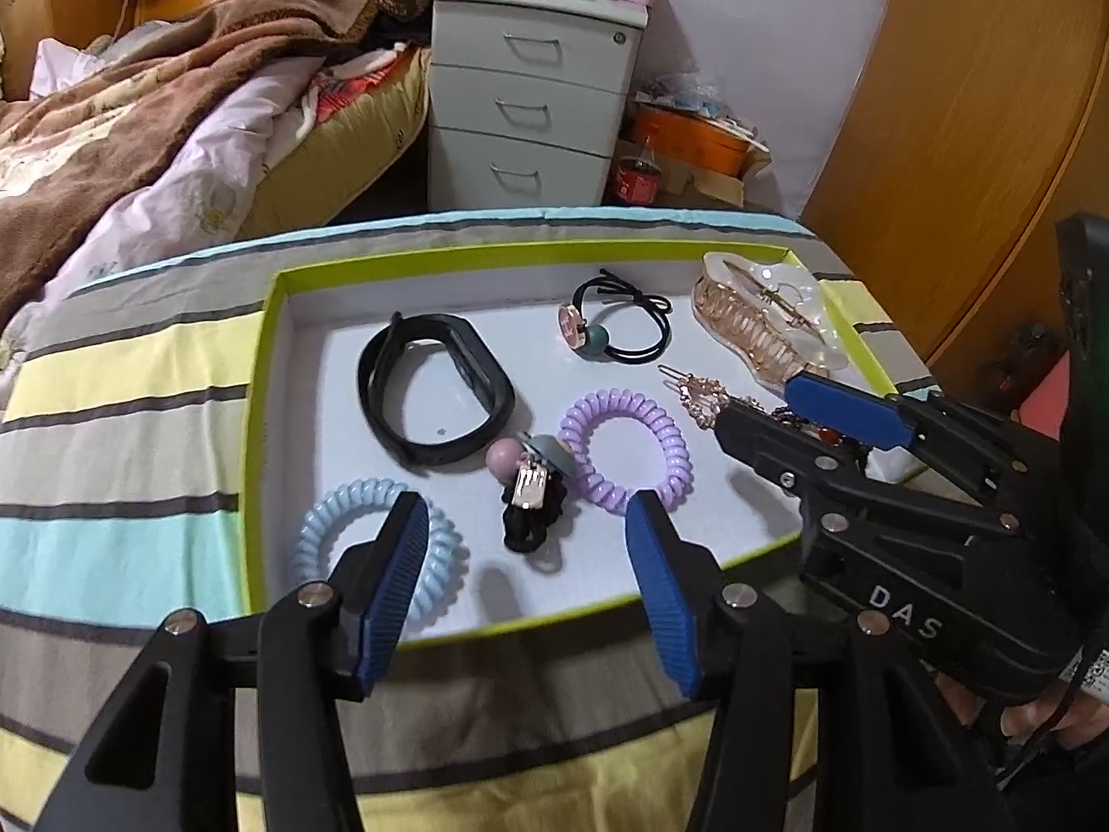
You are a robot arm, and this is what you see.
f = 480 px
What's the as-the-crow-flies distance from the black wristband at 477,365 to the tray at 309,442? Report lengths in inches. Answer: Best guess: 2.8 in.
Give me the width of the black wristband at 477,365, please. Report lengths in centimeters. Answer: Looks like 5.4 cm.
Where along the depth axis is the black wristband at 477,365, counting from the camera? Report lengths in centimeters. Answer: Looks like 18.0 cm.
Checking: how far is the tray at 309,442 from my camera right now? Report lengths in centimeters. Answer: 16.9 cm or so.
